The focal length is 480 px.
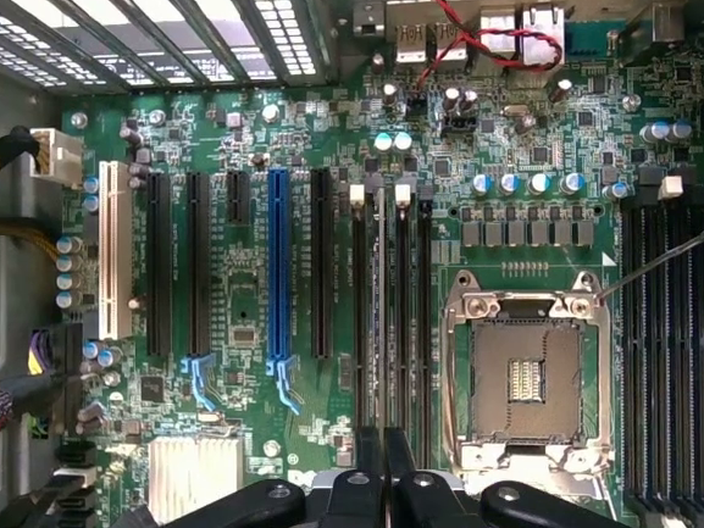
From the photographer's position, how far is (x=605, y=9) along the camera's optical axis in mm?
204

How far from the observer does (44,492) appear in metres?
0.221

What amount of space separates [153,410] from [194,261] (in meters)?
0.080

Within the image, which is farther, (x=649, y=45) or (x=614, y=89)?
(x=614, y=89)

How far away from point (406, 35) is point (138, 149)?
0.143 m

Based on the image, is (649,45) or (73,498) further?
(73,498)

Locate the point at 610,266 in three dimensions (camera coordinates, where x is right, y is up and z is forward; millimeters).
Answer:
(121, -1, 225)

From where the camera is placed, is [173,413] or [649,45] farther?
[173,413]

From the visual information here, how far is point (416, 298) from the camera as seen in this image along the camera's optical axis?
9.02 inches

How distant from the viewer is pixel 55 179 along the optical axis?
0.227m

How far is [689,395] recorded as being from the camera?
0.221 m

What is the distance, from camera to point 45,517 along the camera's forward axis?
233mm

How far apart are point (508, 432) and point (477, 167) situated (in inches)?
4.96

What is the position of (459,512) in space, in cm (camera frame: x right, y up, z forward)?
(2.0, -4.5, 8.8)

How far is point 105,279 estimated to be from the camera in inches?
8.92

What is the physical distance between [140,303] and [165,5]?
136 millimetres

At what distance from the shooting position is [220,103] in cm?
23.9

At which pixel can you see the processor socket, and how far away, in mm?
(526,378), 227 mm

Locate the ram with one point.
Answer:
(380, 316)
